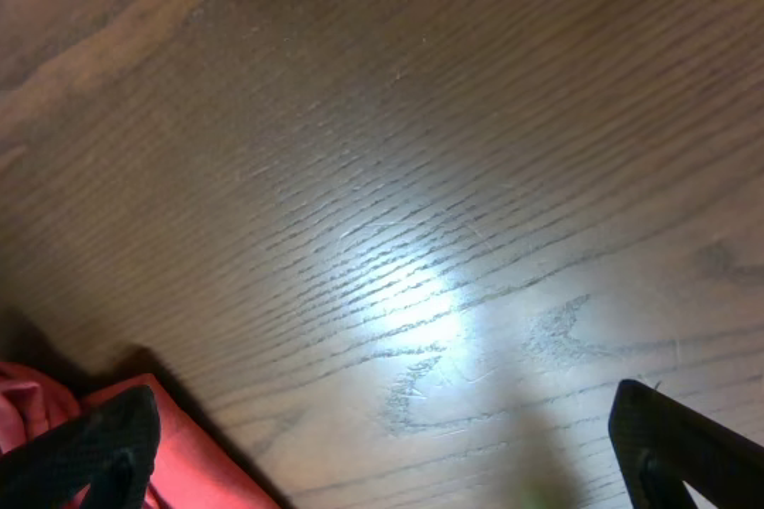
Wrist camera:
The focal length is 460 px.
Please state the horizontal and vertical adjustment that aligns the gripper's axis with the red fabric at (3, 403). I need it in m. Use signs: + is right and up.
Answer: -0.191, -0.093
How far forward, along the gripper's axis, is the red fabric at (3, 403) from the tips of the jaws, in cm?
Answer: 10.3
